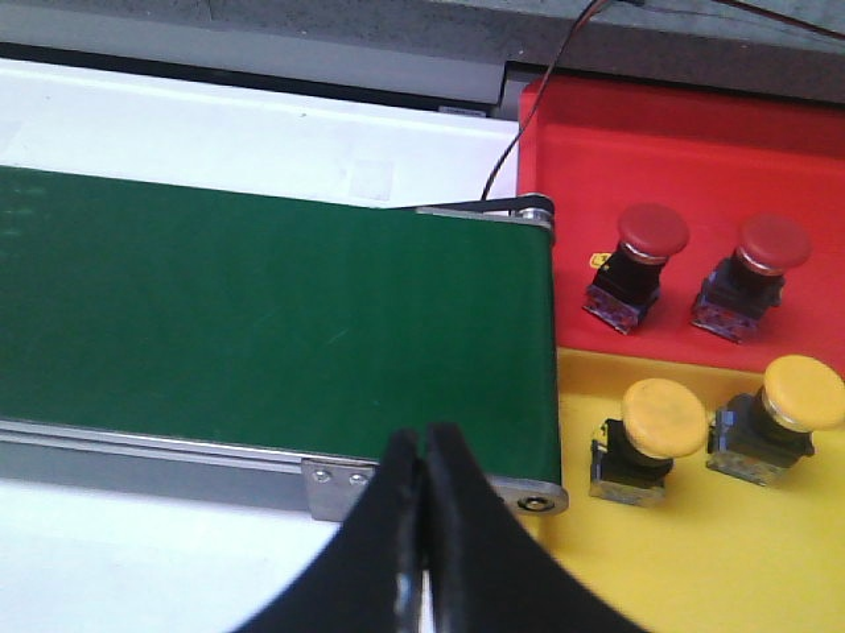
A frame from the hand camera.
Set the gripper width for the round yellow mushroom-cap push button at pixel x=664, y=418: how wide is it?
A. 10 mm
B. 19 mm
C. 36 mm
C
Say which is more distant from the camera: the round yellow mushroom-cap push button at pixel x=664, y=418 or the red tray at pixel x=609, y=144.
A. the red tray
B. the round yellow mushroom-cap push button
A
The round yellow mushroom-cap push button at pixel x=664, y=418 from the yellow tray at pixel x=734, y=554, distance?
A. 62 mm
B. 39 mm
C. 100 mm
C
